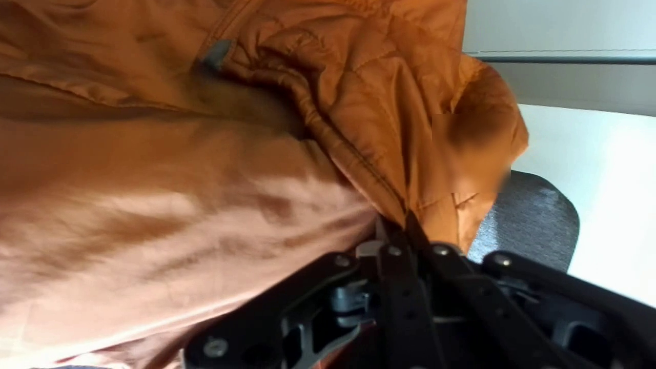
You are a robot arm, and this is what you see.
The spot at [345, 323] has a depth from the camera of 12.3cm.
Seen from the camera, the spot at [437, 270] lies at a depth of 11.7cm.
The depth at the spot at [370, 126] is 16.3cm.
Of the two, the spot at [386, 248] and the spot at [358, 176], the one nearest the camera is the spot at [386, 248].
The estimated depth of the spot at [424, 298] from the camera is 9.5cm.
In camera coordinates, the spot at [227, 340] has a depth of 8.6cm.
